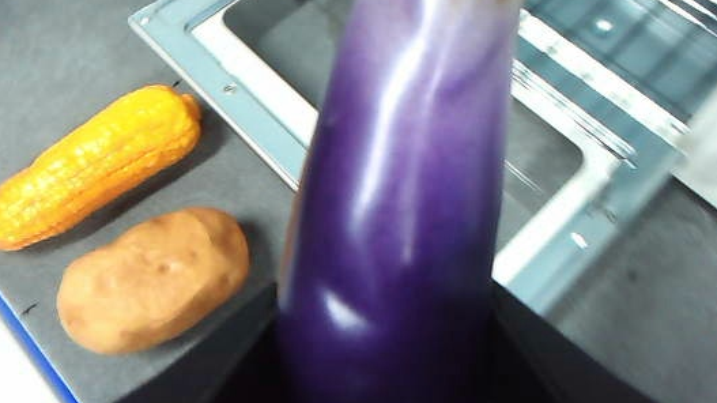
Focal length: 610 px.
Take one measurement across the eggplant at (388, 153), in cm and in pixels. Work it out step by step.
True size ≈ 3.0 cm
Edge pixels: (311, 147), (502, 163)
Size in pixels = √((502 - 311)² + (163 - 147)²) = 192 px
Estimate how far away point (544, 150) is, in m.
0.382
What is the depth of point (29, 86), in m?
0.408
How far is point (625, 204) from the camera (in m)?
0.348
